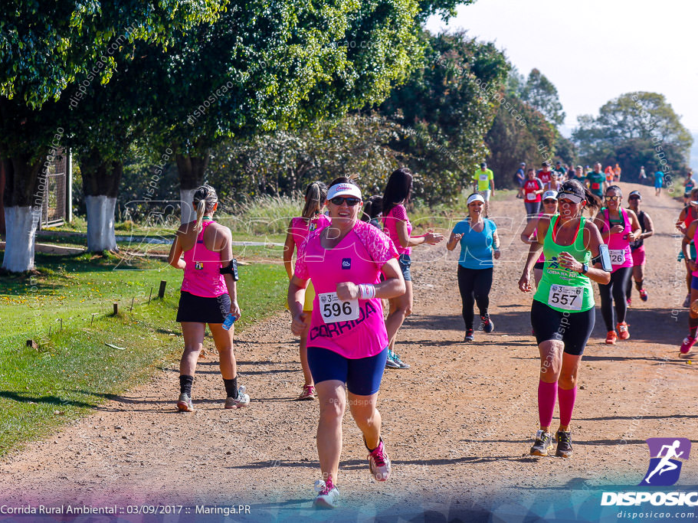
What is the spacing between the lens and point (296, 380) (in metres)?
9.07

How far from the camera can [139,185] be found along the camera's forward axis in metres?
31.7

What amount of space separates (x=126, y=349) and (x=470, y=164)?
26538 mm

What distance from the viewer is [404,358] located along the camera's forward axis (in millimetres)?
10197

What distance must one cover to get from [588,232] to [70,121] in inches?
435

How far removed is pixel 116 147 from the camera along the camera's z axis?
633 inches

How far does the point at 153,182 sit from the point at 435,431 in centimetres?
2250

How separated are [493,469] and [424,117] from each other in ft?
96.3

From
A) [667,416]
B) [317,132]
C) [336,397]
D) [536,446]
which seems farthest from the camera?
[317,132]

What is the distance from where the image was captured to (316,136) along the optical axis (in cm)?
2651

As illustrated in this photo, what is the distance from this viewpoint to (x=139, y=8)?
490 inches

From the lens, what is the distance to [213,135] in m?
16.4

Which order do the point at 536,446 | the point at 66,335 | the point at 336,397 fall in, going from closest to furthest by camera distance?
the point at 336,397 < the point at 536,446 < the point at 66,335

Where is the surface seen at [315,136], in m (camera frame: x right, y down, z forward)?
(-1.09, -4.04, 26.56)

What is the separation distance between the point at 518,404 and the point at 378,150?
2233 centimetres

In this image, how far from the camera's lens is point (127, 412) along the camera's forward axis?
7.68 m

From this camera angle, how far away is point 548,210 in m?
6.99

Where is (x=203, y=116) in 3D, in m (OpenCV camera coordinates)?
(-2.90, -2.89, 16.37)

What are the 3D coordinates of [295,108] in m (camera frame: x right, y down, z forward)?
(-1.16, -3.31, 17.75)

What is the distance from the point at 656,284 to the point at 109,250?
12.6 metres

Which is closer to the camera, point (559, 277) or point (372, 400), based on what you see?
point (372, 400)

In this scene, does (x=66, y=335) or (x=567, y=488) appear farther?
(x=66, y=335)

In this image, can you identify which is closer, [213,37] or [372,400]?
[372,400]
